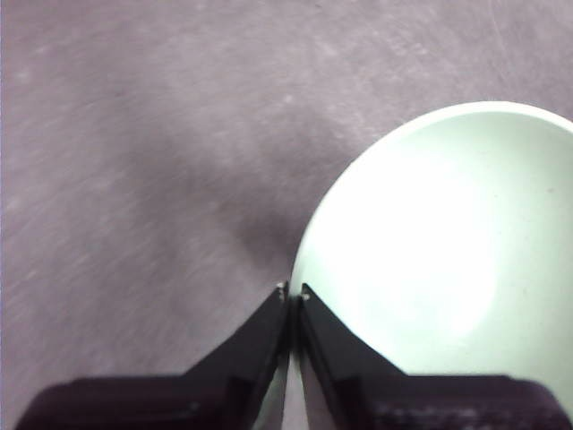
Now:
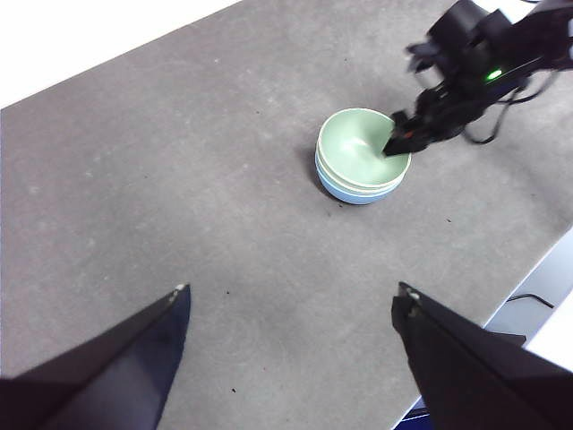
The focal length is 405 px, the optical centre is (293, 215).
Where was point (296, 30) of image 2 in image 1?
out of view
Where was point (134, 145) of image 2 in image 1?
[107, 34]
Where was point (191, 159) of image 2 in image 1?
[199, 72]
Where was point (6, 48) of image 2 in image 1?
out of view
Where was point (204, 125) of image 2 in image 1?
[226, 16]
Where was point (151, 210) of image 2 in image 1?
[124, 156]
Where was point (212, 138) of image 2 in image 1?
[238, 40]
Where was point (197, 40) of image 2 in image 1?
out of view
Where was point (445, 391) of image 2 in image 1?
on the gripper
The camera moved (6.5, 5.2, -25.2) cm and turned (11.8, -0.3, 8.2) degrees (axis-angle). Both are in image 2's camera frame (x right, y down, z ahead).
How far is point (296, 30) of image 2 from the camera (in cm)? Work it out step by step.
Match in image 1: out of view, so can't triangulate
Depth ≈ 88.0 cm
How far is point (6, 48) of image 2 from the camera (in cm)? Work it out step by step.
Match in image 1: out of view, so can't triangulate
Depth ≈ 64.9 cm
